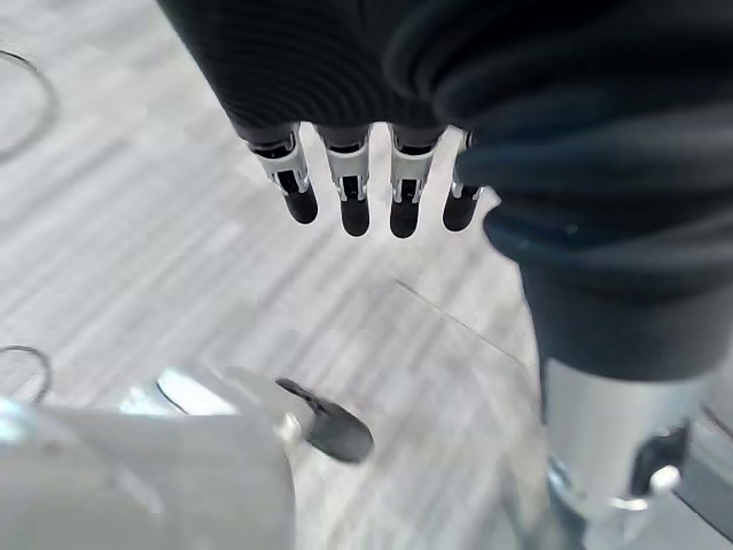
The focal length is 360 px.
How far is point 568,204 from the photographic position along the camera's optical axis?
63mm

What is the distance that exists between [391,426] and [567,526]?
0.349 m

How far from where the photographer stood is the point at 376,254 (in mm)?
609

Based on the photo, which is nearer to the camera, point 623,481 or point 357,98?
point 357,98

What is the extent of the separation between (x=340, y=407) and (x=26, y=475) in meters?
0.332

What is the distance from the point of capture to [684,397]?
106mm

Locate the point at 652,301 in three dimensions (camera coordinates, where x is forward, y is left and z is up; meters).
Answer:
(0.081, -0.066, -0.006)

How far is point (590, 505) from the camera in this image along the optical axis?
0.153 metres

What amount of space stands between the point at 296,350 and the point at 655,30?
51.1cm

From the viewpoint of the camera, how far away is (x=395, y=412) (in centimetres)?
51.6

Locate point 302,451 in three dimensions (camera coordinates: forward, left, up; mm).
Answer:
(471, 86, -237)

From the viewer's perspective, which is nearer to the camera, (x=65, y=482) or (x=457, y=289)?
(x=65, y=482)

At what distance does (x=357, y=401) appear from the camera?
1.679ft

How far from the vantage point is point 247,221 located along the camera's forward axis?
592 mm

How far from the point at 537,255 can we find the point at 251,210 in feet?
1.914

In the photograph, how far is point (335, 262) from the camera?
0.591 metres

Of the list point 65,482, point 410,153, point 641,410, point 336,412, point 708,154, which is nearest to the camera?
point 708,154

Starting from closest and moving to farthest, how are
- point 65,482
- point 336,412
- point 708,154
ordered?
point 708,154 < point 65,482 < point 336,412

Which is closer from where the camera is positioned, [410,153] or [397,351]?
[410,153]

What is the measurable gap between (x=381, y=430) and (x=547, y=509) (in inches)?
10.46

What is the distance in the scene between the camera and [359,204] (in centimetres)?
23.0

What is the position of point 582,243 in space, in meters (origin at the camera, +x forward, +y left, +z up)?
(0.067, -0.040, 0.006)

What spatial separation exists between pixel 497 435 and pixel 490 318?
18.3 cm
